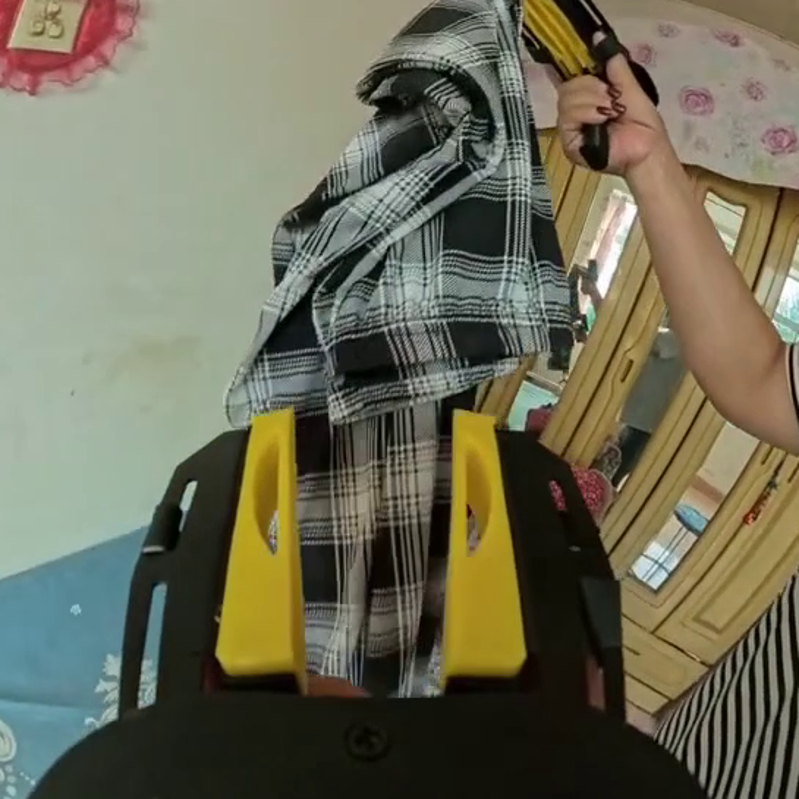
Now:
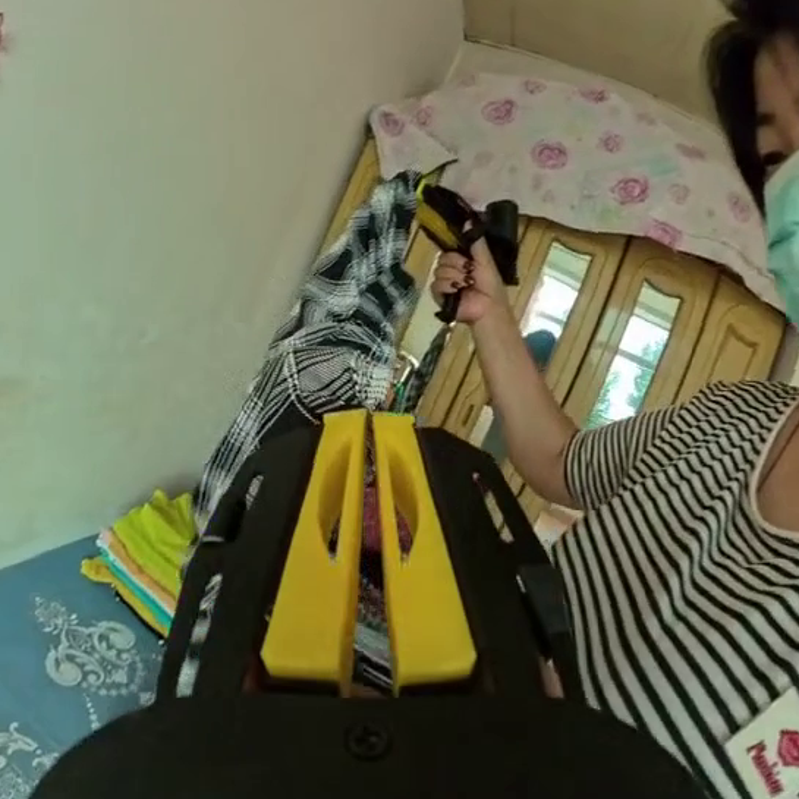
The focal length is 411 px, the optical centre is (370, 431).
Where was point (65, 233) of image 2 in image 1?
[236, 187]
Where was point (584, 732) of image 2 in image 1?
on the gripper
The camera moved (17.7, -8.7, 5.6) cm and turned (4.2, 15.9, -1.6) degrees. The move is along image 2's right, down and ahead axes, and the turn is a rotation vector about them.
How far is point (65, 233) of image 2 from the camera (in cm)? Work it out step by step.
Same point in image 1: (236, 187)
Lens distortion: too large to triangulate
Depth ≈ 76.8 cm
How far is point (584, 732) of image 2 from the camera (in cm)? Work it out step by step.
Same point in image 1: it moves with the camera, so can't triangulate
Depth ≈ 4.6 cm
